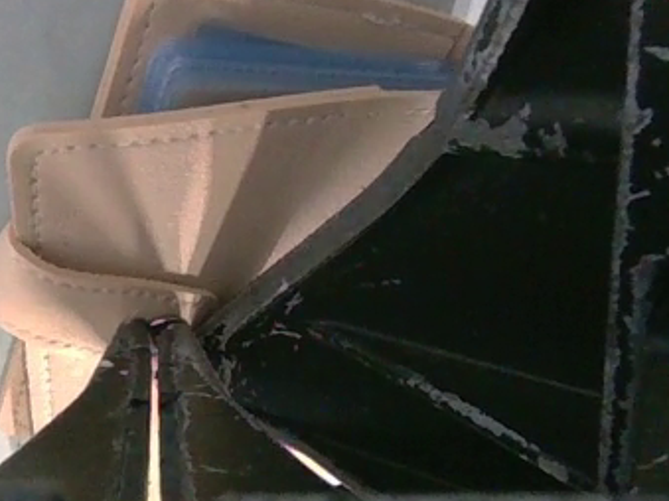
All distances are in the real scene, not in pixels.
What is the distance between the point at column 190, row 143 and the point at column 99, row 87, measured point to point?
0.7 inches.

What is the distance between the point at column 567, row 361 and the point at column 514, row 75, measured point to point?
1.4 inches.

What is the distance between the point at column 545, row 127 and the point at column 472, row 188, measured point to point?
0.5 inches.

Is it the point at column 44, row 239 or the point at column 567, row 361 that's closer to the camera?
The point at column 567, row 361.

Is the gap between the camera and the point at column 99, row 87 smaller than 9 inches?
Yes.

